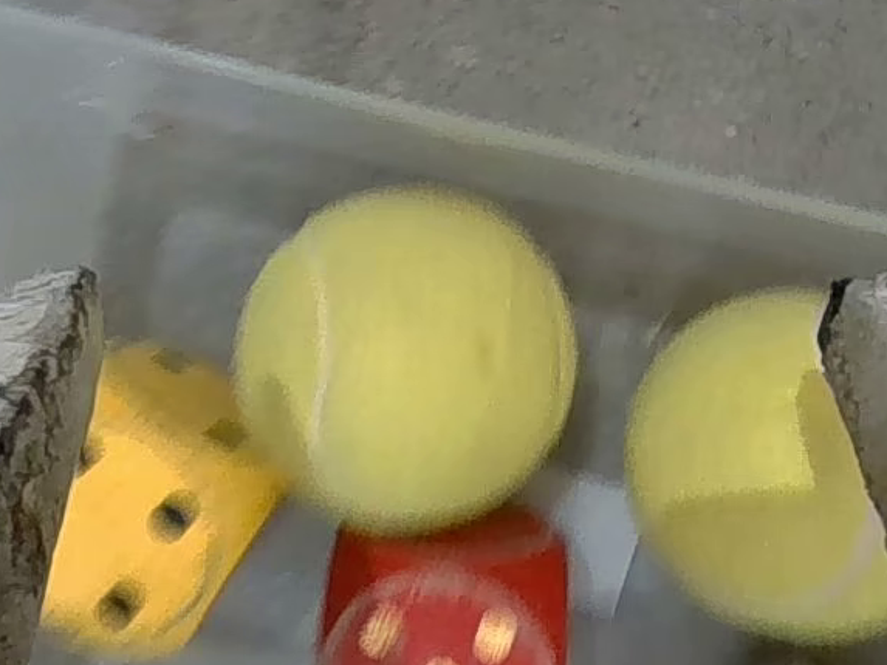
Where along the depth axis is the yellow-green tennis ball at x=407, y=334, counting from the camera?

Maybe 17.2 centimeters.

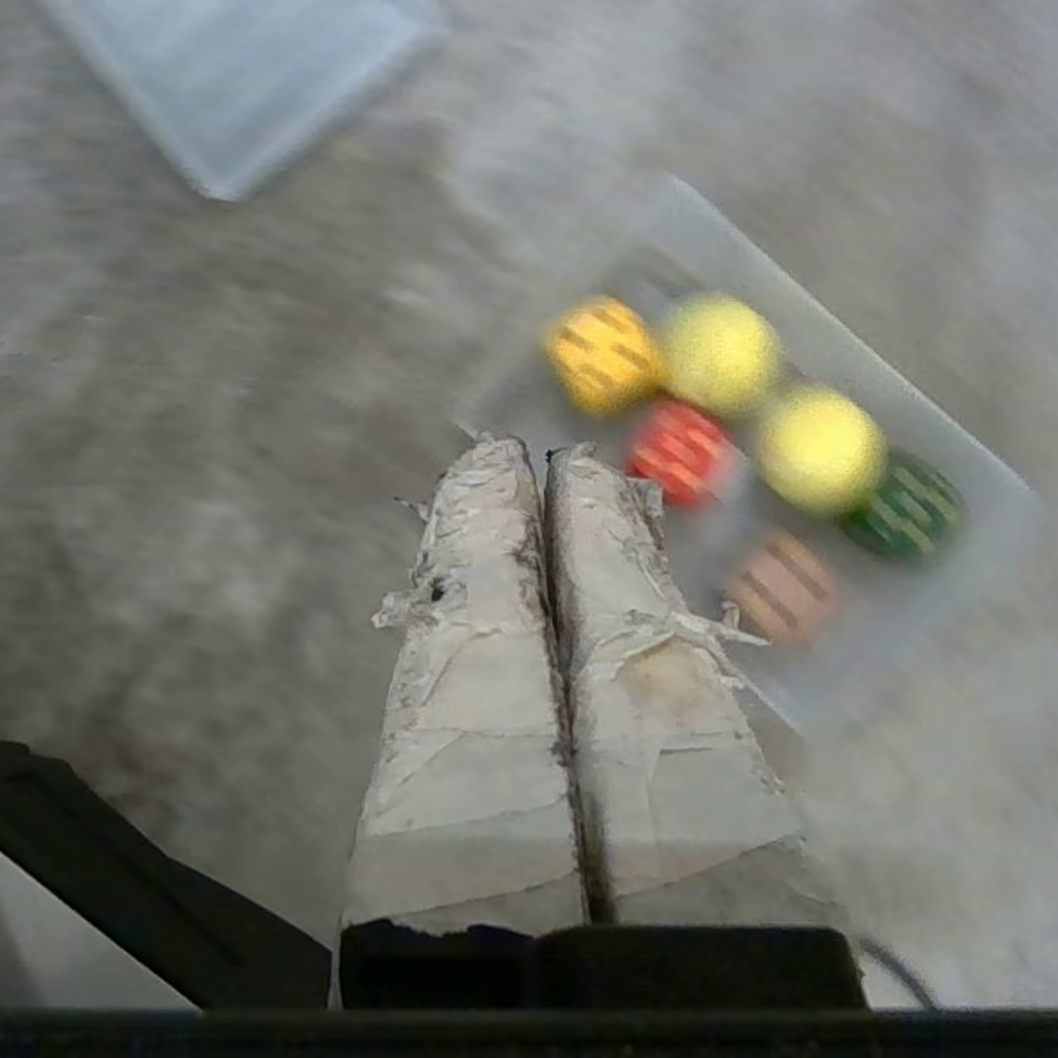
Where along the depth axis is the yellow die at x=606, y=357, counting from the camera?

Maybe 52.1 centimeters.

